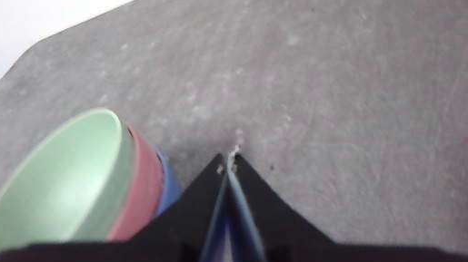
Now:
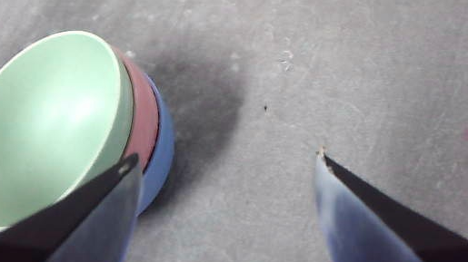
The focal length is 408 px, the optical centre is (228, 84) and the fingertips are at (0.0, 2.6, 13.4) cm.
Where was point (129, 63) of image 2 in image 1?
[133, 127]
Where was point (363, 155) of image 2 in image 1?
[372, 185]
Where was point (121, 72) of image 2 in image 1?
[122, 132]
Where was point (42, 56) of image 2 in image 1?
[60, 146]
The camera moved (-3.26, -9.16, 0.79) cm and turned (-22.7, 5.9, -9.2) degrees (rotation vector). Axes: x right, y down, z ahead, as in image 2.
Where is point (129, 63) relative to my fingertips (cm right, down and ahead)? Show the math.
Same point in image 1: (133, 127)
Lens distortion: small
Corrected for the turn = (133, 127) rotated by (22.7, -5.9, 9.2) degrees = (89, -60)
Shift in y = -60 - 63 = -123 px
Pixels from centre = -60 - 84 = -144 px
Depth = (focal length * move down - pixels from centre * move ahead) / shift = (408 * (-9.16) - (-144) * 0.79) / (-123) = (-3737.28 - (-113.76)) / (-123) = -3623.52 / (-123) = 29.5 cm
Right of the camera = (x - centre x) * depth / focal length = (129 - 228) * 29.5 / 408 = -7.2 cm
Down from the camera = (y - centre y) * depth / focal length = (63 - 84) * 29.5 / 408 = -1.5 cm
Offset = (right, down, depth) - fingertips = (-7.2, -1.5, 29.5) - (0.0, 2.6, 13.4) = (-7.2, -4.1, 16.1) cm
If I closed now, would that point be between the fingertips? no
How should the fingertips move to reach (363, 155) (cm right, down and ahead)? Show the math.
Same point in image 1: (372, 185)
Lens distortion: small
Corrected for the turn = (372, 185) rotated by (22.7, -5.9, 9.2) degrees = (319, 38)
Shift in y = 38 - 155 = -117 px
Pixels from centre = 38 - 84 = -46 px
Depth = (focal length * move down - pixels from centre * move ahead) / shift = (408 * (-9.16) - (-46) * 0.79) / (-117) = (-3737.28 - (-36.34)) / (-117) = -3700.94 / (-117) = 31.6 cm
Right of the camera = (x - centre x) * depth / focal length = (363 - 228) * 31.6 / 408 = 10.5 cm
Down from the camera = (y - centre y) * depth / focal length = (155 - 84) * 31.6 / 408 = 5.5 cm
Offset = (right, down, depth) - fingertips = (10.5, 5.5, 31.6) - (0.0, 2.6, 13.4) = (10.5, 2.9, 18.2) cm
If I closed now, would that point be between the fingertips? no
